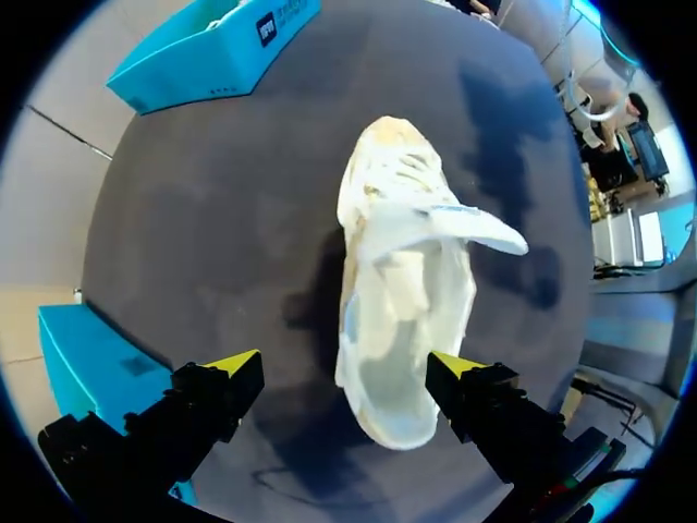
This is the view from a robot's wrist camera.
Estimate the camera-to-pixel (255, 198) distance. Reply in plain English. The estimated depth of pixel (255, 198) from the camera is 23.9 centimeters.
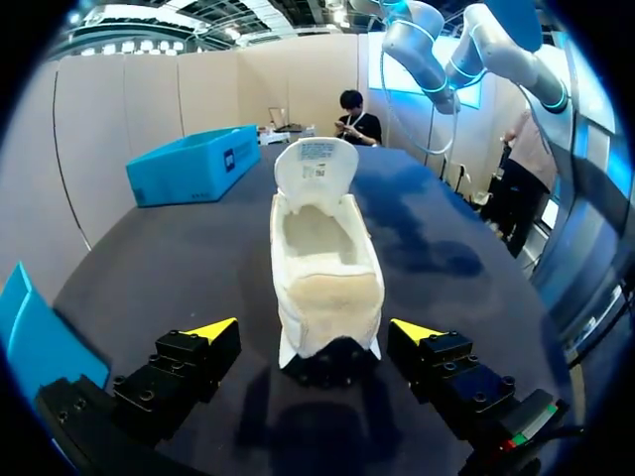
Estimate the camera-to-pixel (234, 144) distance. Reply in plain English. The estimated depth of pixel (234, 144) from the camera is 49.7 centimeters.
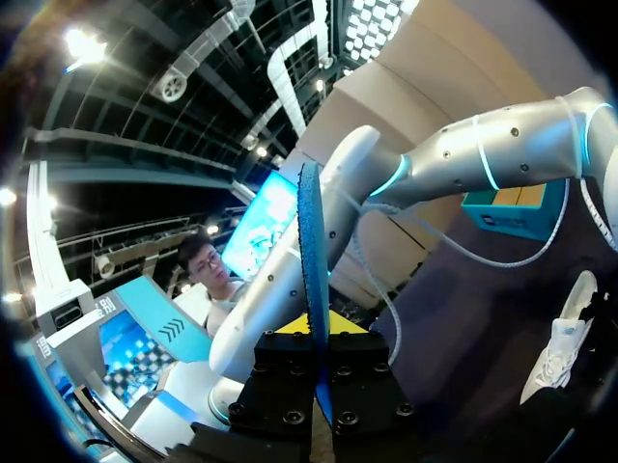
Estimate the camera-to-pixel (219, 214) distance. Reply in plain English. The estimated depth of pixel (219, 214) from the camera is 760.5 centimeters.
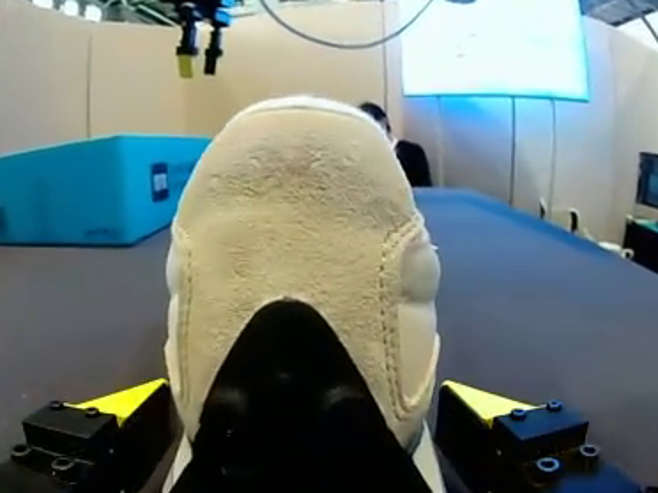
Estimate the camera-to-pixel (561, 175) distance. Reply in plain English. The estimated depth of pixel (561, 175) from the camera is 194.7 centimeters.
